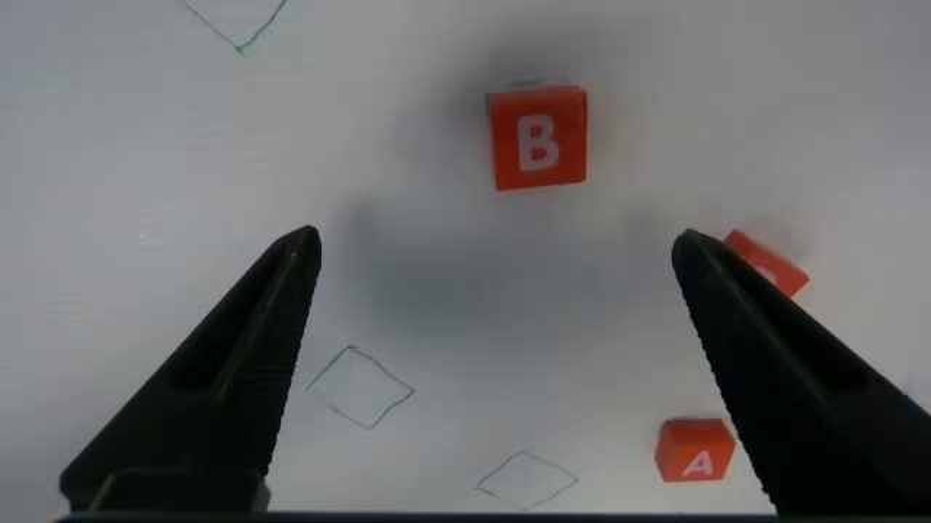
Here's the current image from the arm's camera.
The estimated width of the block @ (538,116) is 3 cm.
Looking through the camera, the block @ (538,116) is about 14 cm away.
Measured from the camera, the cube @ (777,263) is 17 cm away.
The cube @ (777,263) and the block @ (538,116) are 11 cm apart.
